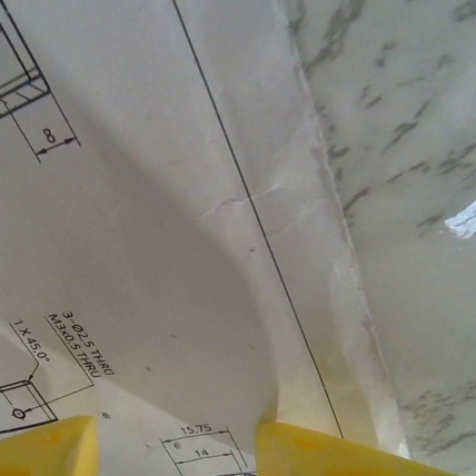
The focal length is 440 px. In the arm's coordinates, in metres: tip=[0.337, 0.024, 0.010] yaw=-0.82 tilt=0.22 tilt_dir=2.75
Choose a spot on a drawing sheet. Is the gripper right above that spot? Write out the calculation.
Drawing sheet: at (81, 217)
Going straight down, the gripper lands at: (182, 428)
Error right in the picture: about -0.017 m
Error up in the picture: about 0.049 m
Picture right, in the arm's axes = (cos(yaw), sin(yaw)) = (cos(-0.82), sin(-0.82)) = (0.682, -0.731)
Picture up, in the arm's axes = (-sin(yaw), cos(yaw)) = (0.731, 0.682)
Move = error right * picture right + error up * picture up = -0.017 * (0.682, -0.731) + 0.049 * (0.731, 0.682) = (0.024, 0.046) m
New position = tip + move = (0.337, 0.024) + (0.024, 0.046) = (0.361, 0.070) m
Length of the move = sqrt(0.024^2 + 0.046^2) = 0.052 m
Lined up (within 0.02 m)? 0.052 >= 0.02, so no
